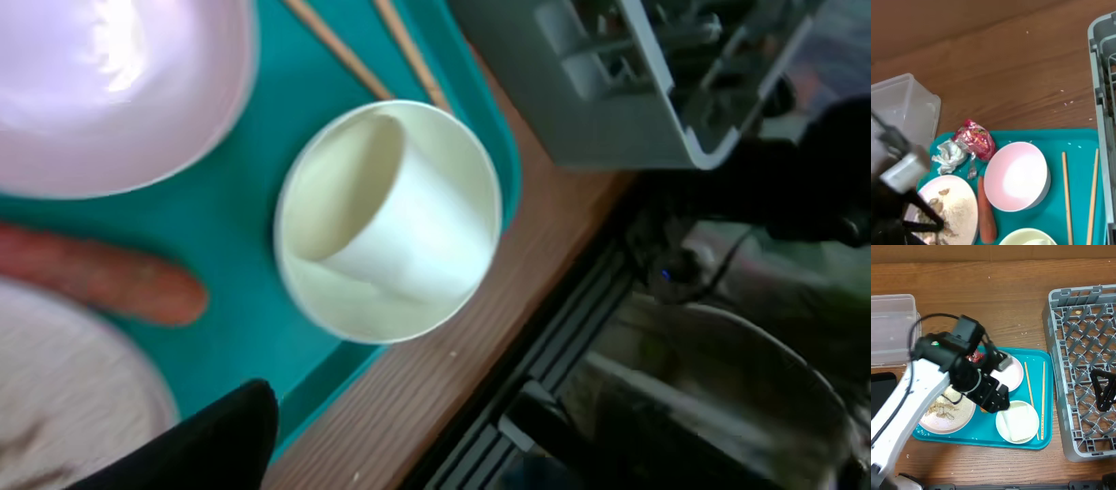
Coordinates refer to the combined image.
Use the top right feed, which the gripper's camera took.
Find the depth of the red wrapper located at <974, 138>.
57.9 cm.
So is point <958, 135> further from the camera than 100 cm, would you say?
No.
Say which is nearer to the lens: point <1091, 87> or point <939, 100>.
Point <1091, 87>.
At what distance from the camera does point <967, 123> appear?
60.3 cm.
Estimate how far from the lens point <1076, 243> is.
40.6 cm.
